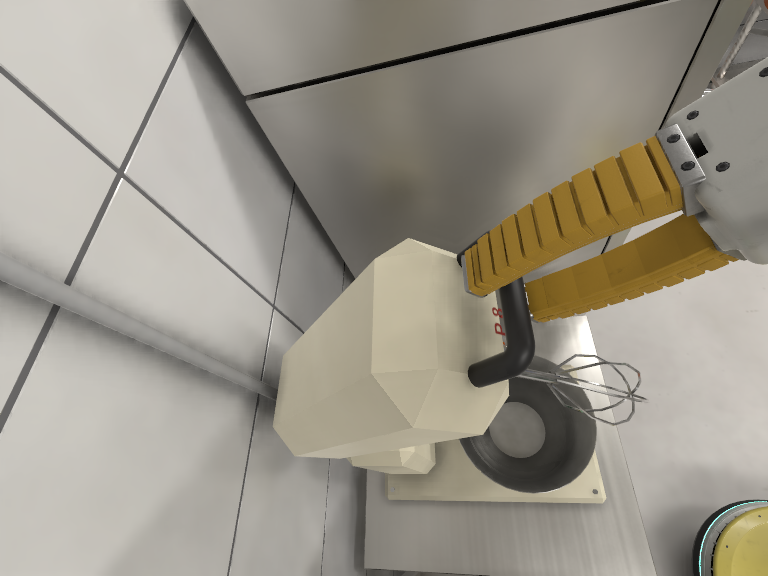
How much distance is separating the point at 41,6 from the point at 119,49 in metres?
0.07

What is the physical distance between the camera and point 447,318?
0.29 m

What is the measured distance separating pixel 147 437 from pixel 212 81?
455 mm

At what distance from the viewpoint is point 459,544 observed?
77.8 centimetres

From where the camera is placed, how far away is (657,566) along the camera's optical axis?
1244 mm

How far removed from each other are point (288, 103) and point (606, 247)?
0.74 m

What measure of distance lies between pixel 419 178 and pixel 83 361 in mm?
545

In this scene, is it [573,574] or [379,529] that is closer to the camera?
[573,574]

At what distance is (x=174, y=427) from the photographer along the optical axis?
39.0cm

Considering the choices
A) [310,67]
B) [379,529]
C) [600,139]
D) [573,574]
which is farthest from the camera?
[379,529]

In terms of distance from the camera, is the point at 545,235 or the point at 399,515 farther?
the point at 399,515

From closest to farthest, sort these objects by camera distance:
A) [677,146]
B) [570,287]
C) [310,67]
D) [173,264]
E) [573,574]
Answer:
[677,146] < [570,287] < [173,264] < [310,67] < [573,574]

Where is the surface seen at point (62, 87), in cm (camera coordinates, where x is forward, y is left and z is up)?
(31.3, 26.8, 16.7)

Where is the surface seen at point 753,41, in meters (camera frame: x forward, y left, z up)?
(1.925, -1.898, 1.266)

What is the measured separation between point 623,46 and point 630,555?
2.815 ft

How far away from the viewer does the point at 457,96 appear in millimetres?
534

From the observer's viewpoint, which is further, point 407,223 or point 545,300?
point 407,223

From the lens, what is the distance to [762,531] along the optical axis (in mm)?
1030

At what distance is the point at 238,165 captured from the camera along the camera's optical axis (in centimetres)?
55.6

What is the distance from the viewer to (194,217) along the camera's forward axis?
0.45m

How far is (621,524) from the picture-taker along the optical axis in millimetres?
731

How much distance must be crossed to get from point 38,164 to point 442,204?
0.59 m

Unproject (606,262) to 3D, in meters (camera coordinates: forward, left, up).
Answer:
(0.245, -0.146, 0.017)
